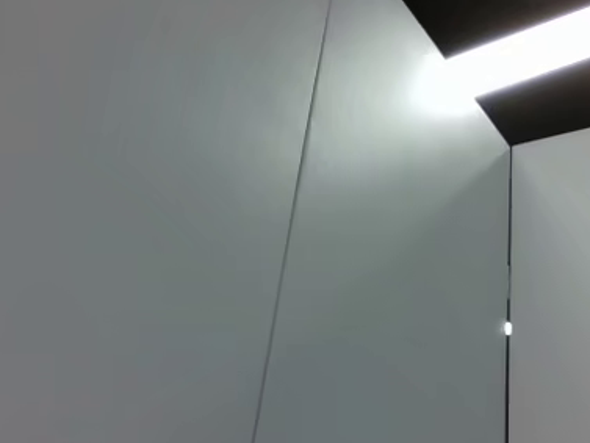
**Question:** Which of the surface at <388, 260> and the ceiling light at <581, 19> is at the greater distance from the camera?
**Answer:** The ceiling light at <581, 19>

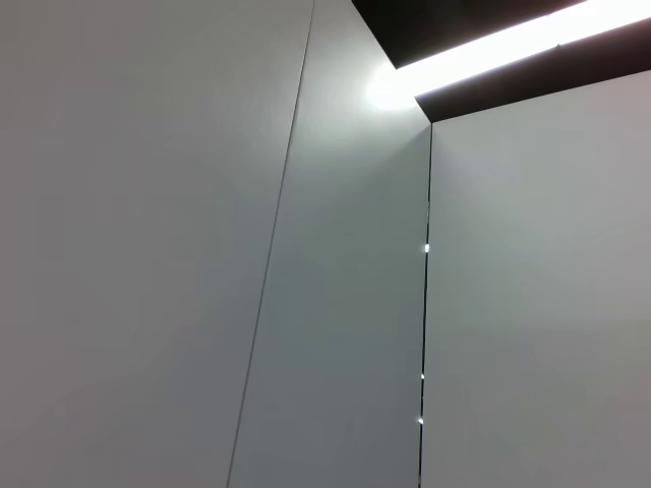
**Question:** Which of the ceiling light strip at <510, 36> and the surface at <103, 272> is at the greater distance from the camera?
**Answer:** The ceiling light strip at <510, 36>

